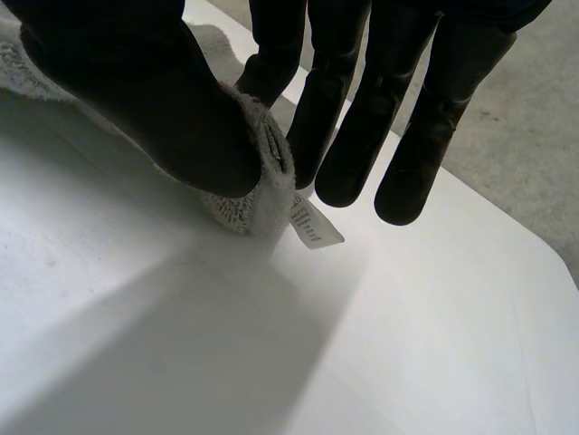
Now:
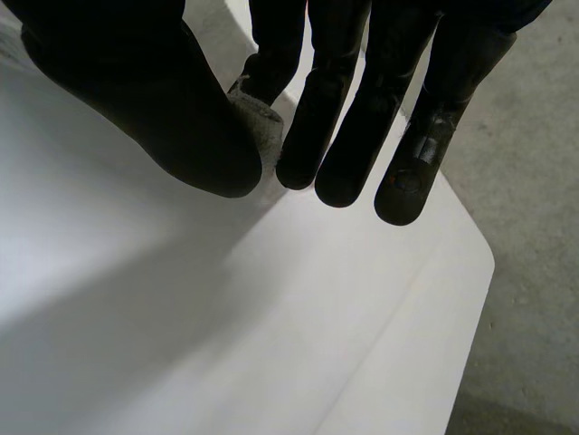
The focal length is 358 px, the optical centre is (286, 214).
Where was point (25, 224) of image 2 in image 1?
out of view
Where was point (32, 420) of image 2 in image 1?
out of view
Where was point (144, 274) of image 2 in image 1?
out of view
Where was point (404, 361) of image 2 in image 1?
out of view
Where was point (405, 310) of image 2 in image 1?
[532, 355]
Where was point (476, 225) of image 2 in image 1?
[519, 223]
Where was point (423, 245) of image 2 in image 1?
[494, 260]
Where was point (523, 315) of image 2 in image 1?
out of view
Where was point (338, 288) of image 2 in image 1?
[447, 358]
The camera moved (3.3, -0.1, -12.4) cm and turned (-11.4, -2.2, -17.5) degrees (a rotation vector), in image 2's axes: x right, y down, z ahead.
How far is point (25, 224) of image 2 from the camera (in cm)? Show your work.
Match in image 1: out of view, so can't triangulate
Depth by eye ≈ 21.3 cm
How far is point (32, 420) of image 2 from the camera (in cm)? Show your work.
Match in image 1: out of view, so can't triangulate
Depth by eye ≈ 18.6 cm
